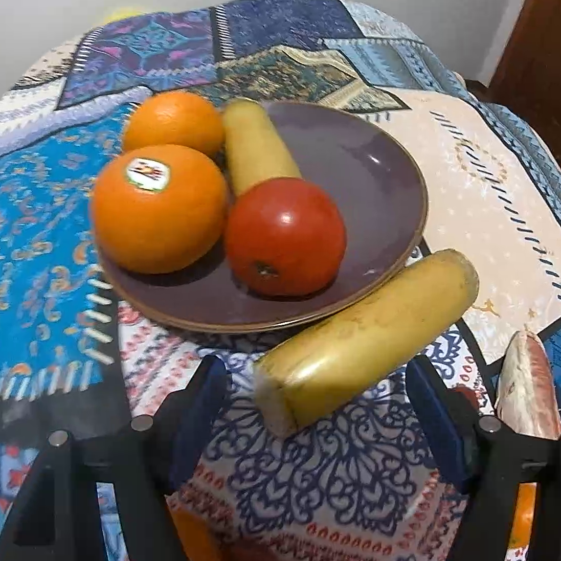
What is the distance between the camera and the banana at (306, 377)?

roughly 10.6 cm

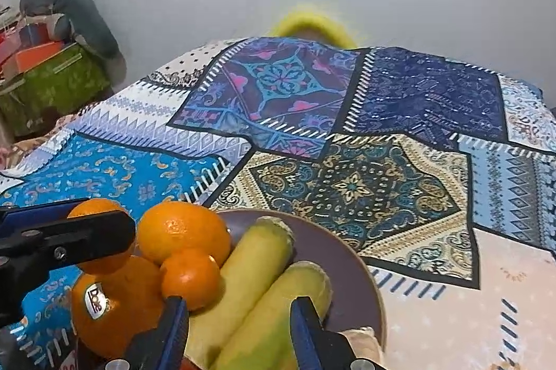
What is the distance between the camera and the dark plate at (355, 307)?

roughly 18.0 cm

